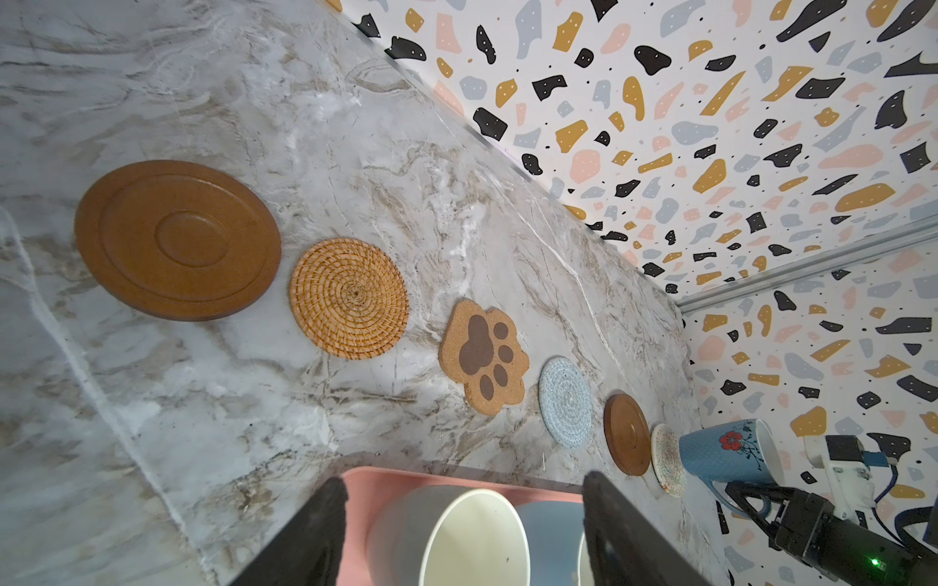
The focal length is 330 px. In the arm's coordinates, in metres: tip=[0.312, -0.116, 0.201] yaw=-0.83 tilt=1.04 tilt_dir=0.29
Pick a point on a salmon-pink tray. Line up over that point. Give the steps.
Salmon-pink tray: pixel (373, 485)
Going straight down, the gripper lands at: (294, 482)
Gap right in the image ≈ 0.056 m
Gap up in the image ≈ -0.002 m
Image right, in the arm's axes = (cos(yaw), sin(yaw)) = (cos(-0.83), sin(-0.83)) = (0.675, -0.738)
Image up, in the arm's axes = (-sin(yaw), cos(yaw)) = (0.738, 0.675)
Move = gap right × image right + gap up × image up = 0.056 × (0.675, -0.738) + (-0.002) × (0.738, 0.675) = (0.036, -0.043) m
Goal = tip + move = (0.312, -0.116) + (0.036, -0.043) = (0.348, -0.159) m
Distance to move = √(0.036² + (-0.043)²) = 0.056 m
Lined up already (within 0.02 m)? 0.056 ≥ 0.02, so no
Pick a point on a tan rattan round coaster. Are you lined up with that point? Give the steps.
Tan rattan round coaster: pixel (350, 306)
Going straight down, the gripper lands at: (294, 482)
Gap right in the image ≈ 0.019 m
Gap up in the image ≈ 0.129 m
Image right, in the arm's axes = (cos(yaw), sin(yaw)) = (cos(-0.83), sin(-0.83)) = (0.675, -0.738)
Image up, in the arm's axes = (-sin(yaw), cos(yaw)) = (0.738, 0.675)
Move = gap right × image right + gap up × image up = 0.019 × (0.675, -0.738) + 0.129 × (0.738, 0.675) = (0.108, 0.073) m
Goal = tip + move = (0.312, -0.116) + (0.108, 0.073) = (0.420, -0.043) m
Distance to move = √(0.108² + 0.073²) = 0.130 m
Lined up (within 0.02 m)? 0.130 ≥ 0.02, so no
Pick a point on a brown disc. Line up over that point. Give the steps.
Brown disc: pixel (177, 235)
Going straight down, the gripper lands at: (294, 482)
Gap right in the image ≈ -0.104 m
Gap up in the image ≈ 0.145 m
Image right, in the arm's axes = (cos(yaw), sin(yaw)) = (cos(-0.83), sin(-0.83)) = (0.675, -0.738)
Image up, in the arm's axes = (-sin(yaw), cos(yaw)) = (0.738, 0.675)
Move = gap right × image right + gap up × image up = -0.104 × (0.675, -0.738) + 0.145 × (0.738, 0.675) = (0.037, 0.175) m
Goal = tip + move = (0.312, -0.116) + (0.037, 0.175) = (0.349, 0.059) m
Distance to move = √(0.037² + 0.175²) = 0.179 m
Lined up already (within 0.02 m)? 0.179 ≥ 0.02, so no
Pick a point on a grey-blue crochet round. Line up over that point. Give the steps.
Grey-blue crochet round: pixel (564, 401)
Going straight down, the gripper lands at: (294, 482)
Gap right in the image ≈ 0.306 m
Gap up in the image ≈ 0.080 m
Image right, in the arm's axes = (cos(yaw), sin(yaw)) = (cos(-0.83), sin(-0.83)) = (0.675, -0.738)
Image up, in the arm's axes = (-sin(yaw), cos(yaw)) = (0.738, 0.675)
Move = gap right × image right + gap up × image up = 0.306 × (0.675, -0.738) + 0.080 × (0.738, 0.675) = (0.266, -0.172) m
Goal = tip + move = (0.312, -0.116) + (0.266, -0.172) = (0.578, -0.288) m
Distance to move = √(0.266² + (-0.172)²) = 0.317 m
Lined up already (within 0.02 m)? 0.317 ≥ 0.02, so no
